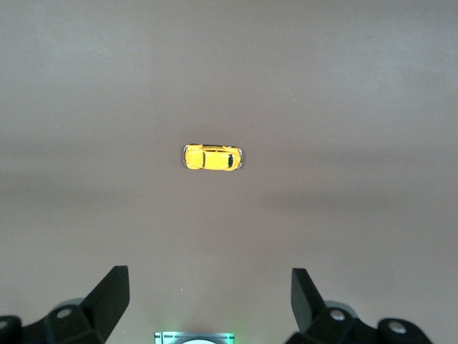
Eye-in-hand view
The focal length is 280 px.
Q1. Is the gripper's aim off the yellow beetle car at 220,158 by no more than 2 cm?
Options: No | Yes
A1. No

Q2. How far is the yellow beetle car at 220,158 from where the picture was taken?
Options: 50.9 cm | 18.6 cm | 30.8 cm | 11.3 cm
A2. 50.9 cm

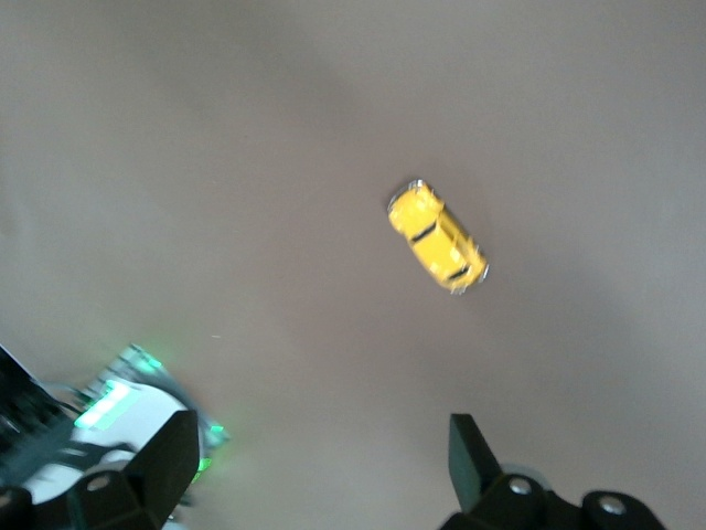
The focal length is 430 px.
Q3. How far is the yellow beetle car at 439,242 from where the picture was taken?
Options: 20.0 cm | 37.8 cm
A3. 37.8 cm

